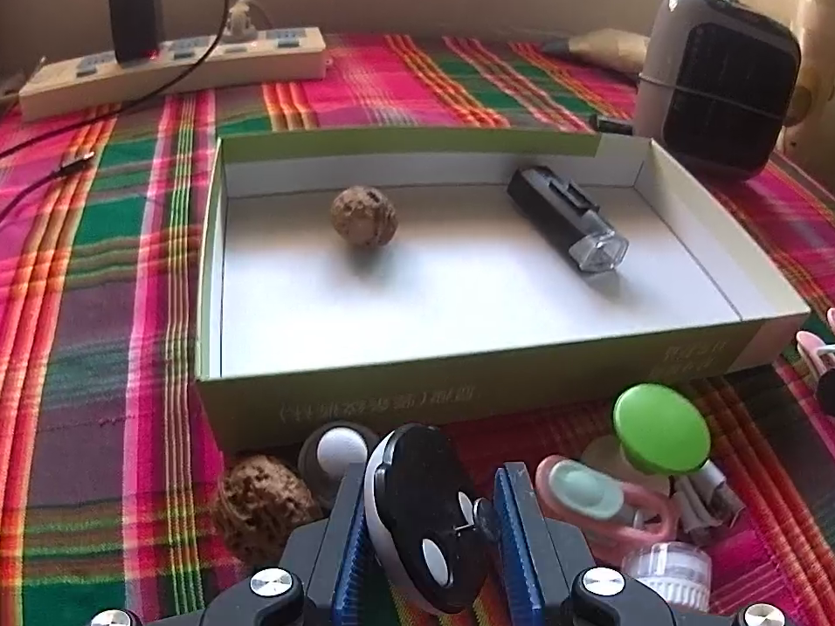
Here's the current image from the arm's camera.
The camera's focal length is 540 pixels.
Query: Hey, could you tell me where the black pocket scope sits relative to the gripper camera? Give me x, y, z in centimeters, with the axes defined as x right, y down, z forward.
Result: (6.0, -5.3, 23.7)
Query: Give three numbers, x, y, z, in centimeters: the position of the power strip relative to the camera, with axes x right, y down, z forward.
Result: (-19.2, -20.0, 32.8)
Query: position of the small white jar wrt camera, x right, y down, z forward, units centimeters?
Result: (6.1, 5.9, 12.1)
Query: In the camera's frame, with x right, y down, z forward, what is the (x, y, z) position of the walnut in centimeters?
Result: (-2.8, -5.1, 21.0)
